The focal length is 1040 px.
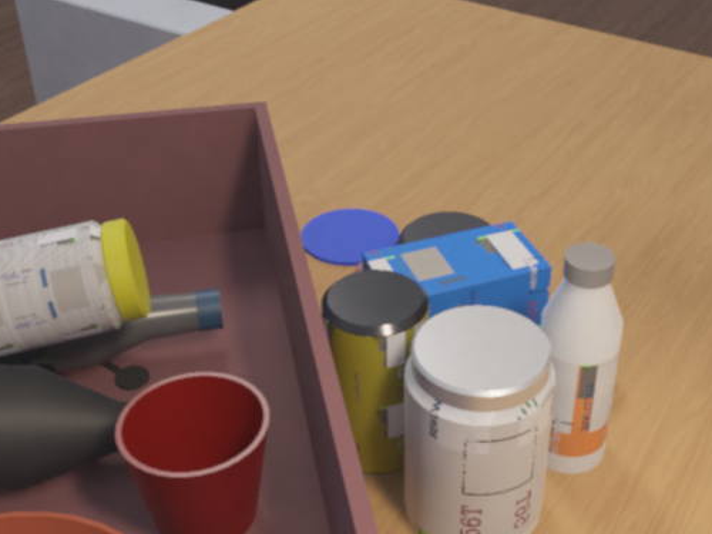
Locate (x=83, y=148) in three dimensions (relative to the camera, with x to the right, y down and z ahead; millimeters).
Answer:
(-215, -94, 852)

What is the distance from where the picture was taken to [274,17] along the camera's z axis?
52.50 inches

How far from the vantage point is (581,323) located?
0.61 meters

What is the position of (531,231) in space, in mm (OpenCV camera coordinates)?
(156, -31, 916)

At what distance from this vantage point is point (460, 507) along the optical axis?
23.62 inches

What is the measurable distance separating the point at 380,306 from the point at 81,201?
35.2cm

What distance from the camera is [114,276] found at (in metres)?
0.65

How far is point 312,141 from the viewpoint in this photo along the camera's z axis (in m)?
1.06

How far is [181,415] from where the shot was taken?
65.7cm

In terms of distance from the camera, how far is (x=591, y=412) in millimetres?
648

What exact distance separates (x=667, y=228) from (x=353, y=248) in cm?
28.1

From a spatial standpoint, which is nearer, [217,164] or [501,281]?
[501,281]

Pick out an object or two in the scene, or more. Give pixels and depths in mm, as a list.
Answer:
- bottle [583,358]: 622 mm
- can [373,358]: 624 mm

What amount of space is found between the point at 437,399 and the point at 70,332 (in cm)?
24.1

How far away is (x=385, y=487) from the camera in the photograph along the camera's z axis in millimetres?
675

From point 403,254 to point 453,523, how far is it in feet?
0.73
